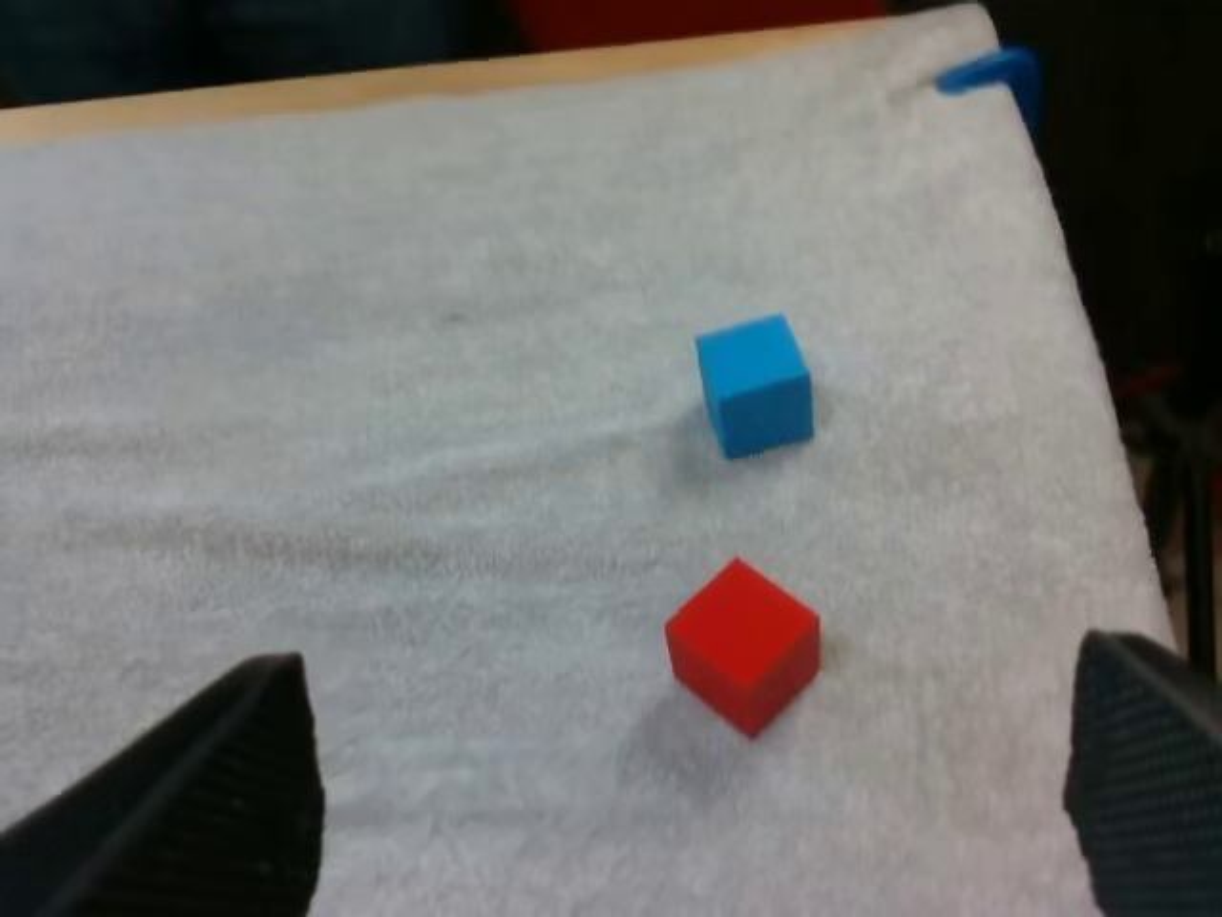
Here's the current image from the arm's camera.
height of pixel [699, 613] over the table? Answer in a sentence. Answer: Measured up from the table, pixel [699, 613] is at 0.036 m.
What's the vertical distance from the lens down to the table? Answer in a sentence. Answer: The lens's height over the table is 0.390 m.
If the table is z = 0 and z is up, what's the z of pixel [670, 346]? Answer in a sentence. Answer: Pixel [670, 346] is 0.000 m above the table.
